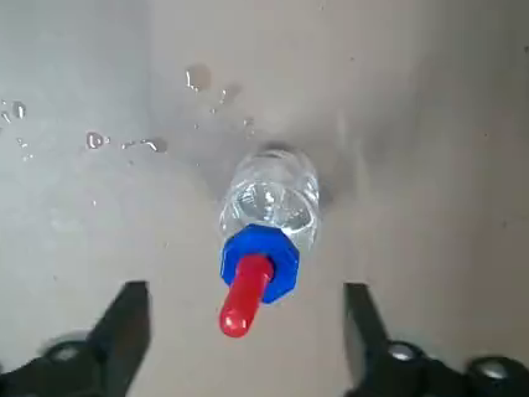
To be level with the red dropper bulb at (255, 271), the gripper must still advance 4 centimetres.
